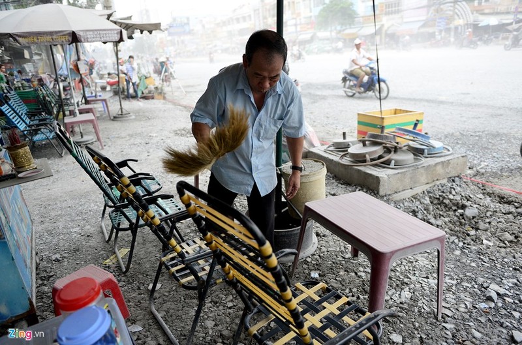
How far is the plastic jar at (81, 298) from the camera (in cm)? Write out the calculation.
Edge pixels: (54, 303), (100, 285)
Real span ≈ 13.8 cm
Span in the image = √((100 − 54)² + (303 − 285)²) = 49 px
Focal length ≈ 340 px
Distance = focal length × real span ÷ span in the image = 340 × 13.8 ÷ 49 = 95.8 cm
